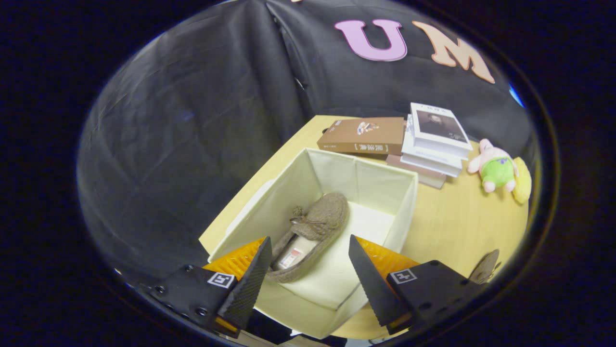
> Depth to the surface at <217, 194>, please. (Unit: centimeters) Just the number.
61.3
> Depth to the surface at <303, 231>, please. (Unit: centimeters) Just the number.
26.3
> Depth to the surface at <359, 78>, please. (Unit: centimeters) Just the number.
59.5
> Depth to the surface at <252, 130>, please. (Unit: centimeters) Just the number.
65.7
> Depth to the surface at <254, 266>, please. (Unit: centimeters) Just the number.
9.0
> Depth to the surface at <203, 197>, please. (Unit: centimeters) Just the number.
55.9
